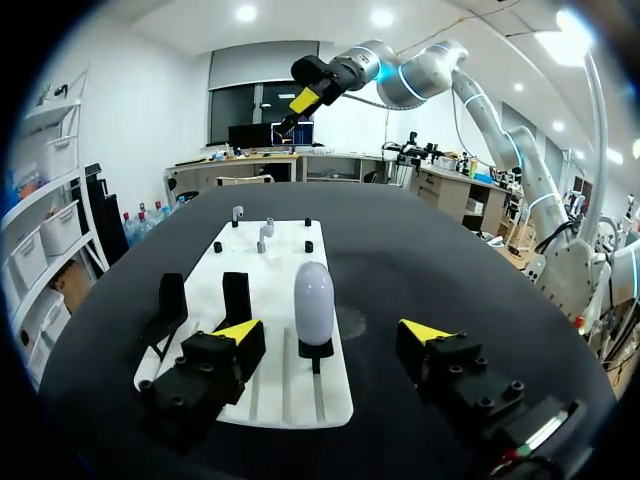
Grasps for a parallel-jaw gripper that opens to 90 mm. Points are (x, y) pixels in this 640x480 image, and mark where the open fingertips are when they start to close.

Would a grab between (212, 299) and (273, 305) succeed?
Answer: No

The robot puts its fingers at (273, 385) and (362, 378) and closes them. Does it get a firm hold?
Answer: No

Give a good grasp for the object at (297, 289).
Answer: [[277, 319], [350, 319]]

